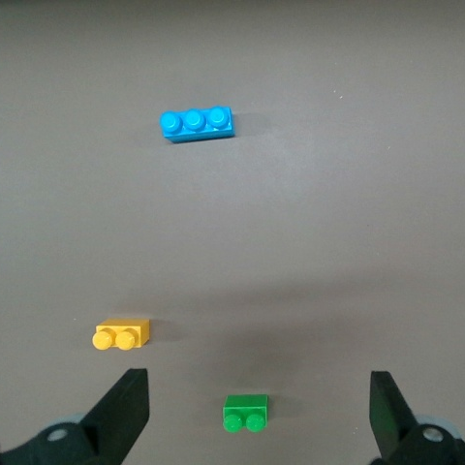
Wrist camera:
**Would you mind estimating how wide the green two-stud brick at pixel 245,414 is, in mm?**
About 63 mm, judging by the image.

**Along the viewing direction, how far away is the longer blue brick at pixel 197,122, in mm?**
Roughly 493 mm.

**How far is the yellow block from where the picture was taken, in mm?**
511 mm.

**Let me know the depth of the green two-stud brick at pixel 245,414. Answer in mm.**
It's 532 mm away.

